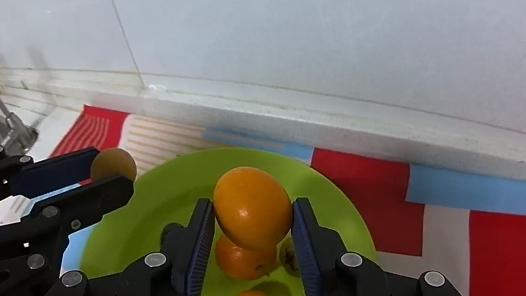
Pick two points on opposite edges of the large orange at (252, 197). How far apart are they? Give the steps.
Actual size: about 3.3 cm
Edge pixels: (252, 167), (252, 249)
Apparent size = 249 - 167 = 82 px
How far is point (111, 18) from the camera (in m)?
0.238
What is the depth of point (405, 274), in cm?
16.7
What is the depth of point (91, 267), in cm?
17.8
